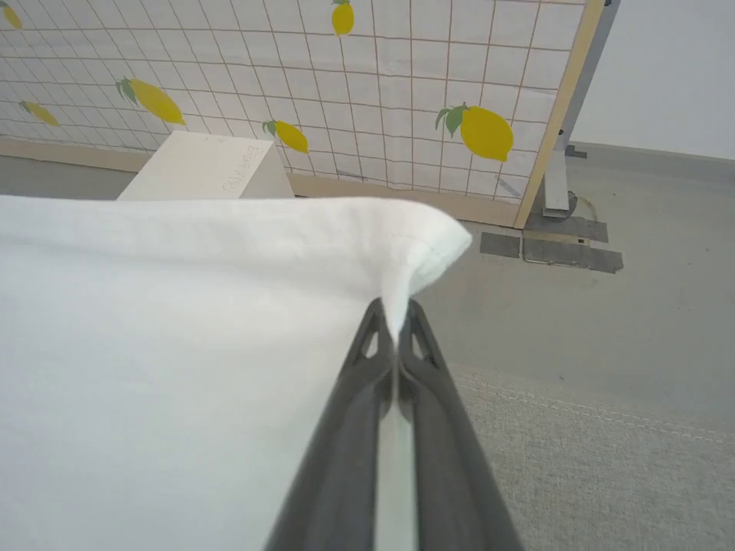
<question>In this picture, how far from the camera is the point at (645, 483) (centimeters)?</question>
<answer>18.2 centimeters.</answer>
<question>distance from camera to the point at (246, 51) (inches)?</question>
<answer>22.1 inches.</answer>
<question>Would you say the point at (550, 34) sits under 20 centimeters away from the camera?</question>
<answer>No.</answer>
